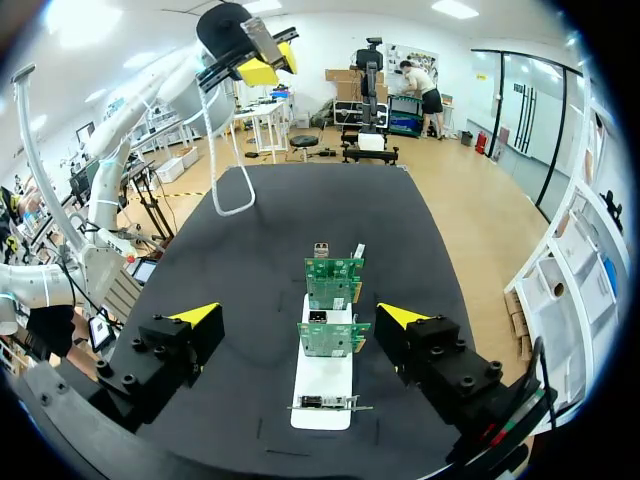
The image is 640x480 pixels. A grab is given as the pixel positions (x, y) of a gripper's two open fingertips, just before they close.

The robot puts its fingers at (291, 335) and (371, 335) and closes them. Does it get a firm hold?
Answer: Yes

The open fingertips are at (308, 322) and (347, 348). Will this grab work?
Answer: No

